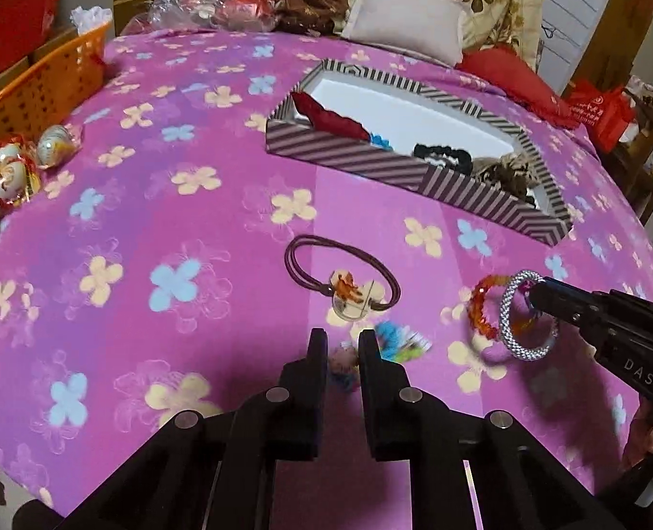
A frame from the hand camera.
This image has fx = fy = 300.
**Question:** Which one is more in the foreground, the striped box near (393, 166) or the point at (435, 287)?
**Answer:** the point at (435, 287)

**Question:** Looking at this photo, what's the depth of the white pillow? Round it.
**Answer:** 69 centimetres

**Question:** Report the depth value at the pink flowered cloth near (162, 224). Round it.
**Answer:** 20 centimetres

